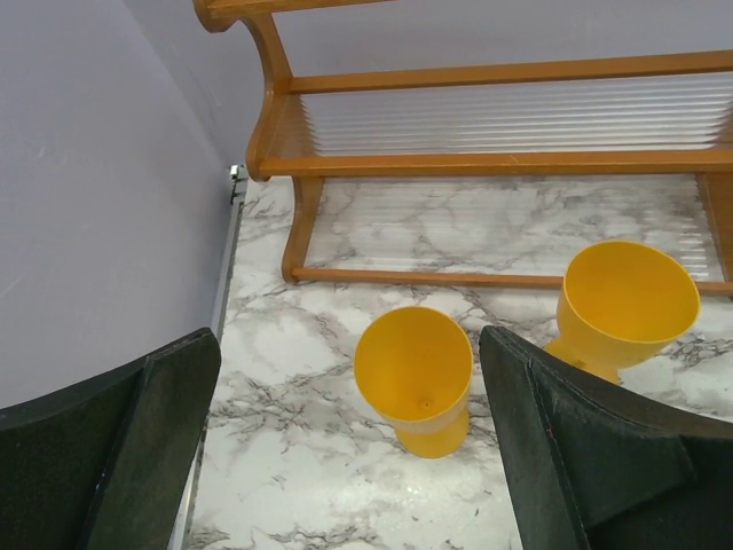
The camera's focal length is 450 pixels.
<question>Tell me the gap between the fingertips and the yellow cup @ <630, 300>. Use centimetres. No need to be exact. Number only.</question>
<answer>29</answer>
